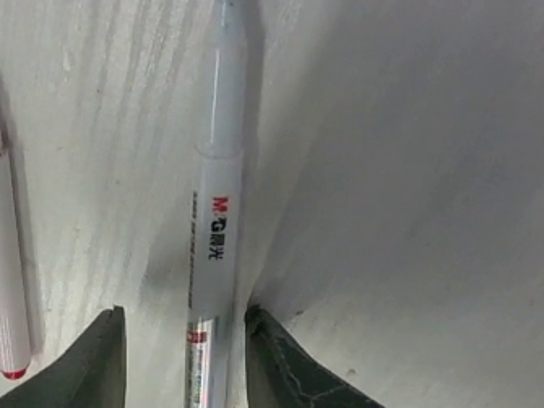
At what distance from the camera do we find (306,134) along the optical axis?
0.403ft

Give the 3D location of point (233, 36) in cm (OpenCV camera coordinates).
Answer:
(-0.7, -3.0, 11.6)

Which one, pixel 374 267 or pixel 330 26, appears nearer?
pixel 330 26

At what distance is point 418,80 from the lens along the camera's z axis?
0.114m

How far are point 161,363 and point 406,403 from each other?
0.062m

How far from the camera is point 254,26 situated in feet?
0.375

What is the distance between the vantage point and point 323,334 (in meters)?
0.148

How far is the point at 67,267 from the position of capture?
15.3 centimetres

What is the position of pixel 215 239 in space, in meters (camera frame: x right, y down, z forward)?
(-0.012, 0.008, 0.134)

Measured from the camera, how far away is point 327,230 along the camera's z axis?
13.3cm

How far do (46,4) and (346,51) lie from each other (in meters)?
0.057

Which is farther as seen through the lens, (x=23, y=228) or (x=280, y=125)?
(x=23, y=228)

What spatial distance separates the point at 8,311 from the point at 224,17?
0.096 metres

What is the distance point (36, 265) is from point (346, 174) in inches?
3.22

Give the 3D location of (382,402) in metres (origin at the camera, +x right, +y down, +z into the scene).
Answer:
(0.027, 0.048, 0.155)

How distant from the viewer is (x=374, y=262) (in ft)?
0.443

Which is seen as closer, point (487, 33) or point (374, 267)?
point (487, 33)

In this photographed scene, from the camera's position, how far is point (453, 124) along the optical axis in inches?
4.61

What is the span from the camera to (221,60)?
0.389ft

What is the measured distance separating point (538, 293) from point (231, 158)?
67mm

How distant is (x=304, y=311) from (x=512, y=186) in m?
0.051
